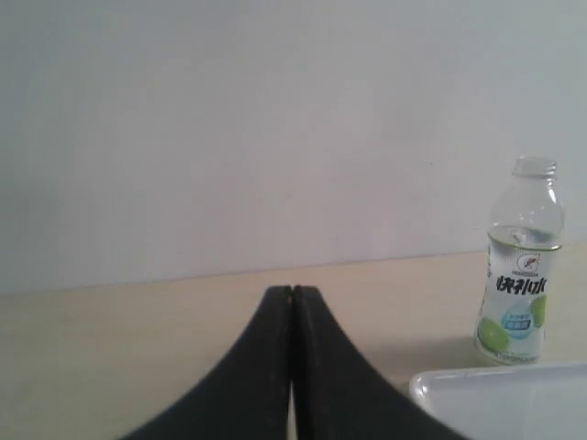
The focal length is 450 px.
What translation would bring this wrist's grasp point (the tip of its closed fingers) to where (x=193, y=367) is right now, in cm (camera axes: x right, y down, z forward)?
(-10.6, 14.5, 36.1)

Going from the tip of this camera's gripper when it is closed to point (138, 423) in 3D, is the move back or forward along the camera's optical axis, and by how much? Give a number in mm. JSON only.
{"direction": "forward", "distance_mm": 286}

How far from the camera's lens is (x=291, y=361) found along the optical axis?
0.100 metres

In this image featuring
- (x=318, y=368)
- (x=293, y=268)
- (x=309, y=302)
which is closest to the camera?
(x=318, y=368)

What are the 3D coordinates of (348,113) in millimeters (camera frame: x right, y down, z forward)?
(82, -124, 645)

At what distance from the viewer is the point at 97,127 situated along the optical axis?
58.8 centimetres

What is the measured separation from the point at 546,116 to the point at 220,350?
59.7 cm

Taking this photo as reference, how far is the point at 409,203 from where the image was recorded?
721mm

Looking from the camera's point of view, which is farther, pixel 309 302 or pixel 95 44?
pixel 95 44

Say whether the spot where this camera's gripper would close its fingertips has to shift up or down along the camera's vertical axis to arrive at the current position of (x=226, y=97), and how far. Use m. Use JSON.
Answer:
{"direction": "up", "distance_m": 0.168}

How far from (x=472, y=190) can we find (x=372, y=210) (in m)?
0.169

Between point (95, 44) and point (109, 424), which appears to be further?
point (95, 44)

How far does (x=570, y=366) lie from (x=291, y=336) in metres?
0.490

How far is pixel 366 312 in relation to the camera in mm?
591

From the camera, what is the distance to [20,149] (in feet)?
1.896

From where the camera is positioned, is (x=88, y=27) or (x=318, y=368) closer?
(x=318, y=368)

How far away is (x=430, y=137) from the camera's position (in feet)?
2.251

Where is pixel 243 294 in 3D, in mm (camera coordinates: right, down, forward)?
(-68, 133, 631)

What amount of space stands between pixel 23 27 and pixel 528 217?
0.601m

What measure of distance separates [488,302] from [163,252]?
43.4 cm

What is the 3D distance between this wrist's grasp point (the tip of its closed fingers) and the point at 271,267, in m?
0.591

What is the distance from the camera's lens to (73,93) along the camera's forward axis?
569 mm

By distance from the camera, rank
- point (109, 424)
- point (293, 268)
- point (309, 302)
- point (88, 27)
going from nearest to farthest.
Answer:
point (309, 302) → point (109, 424) → point (88, 27) → point (293, 268)

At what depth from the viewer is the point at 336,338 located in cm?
8.9

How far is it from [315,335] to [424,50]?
24.38 inches

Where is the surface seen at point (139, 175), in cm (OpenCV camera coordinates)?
(-20.7, -3.3, 61.6)

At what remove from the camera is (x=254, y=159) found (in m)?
0.641
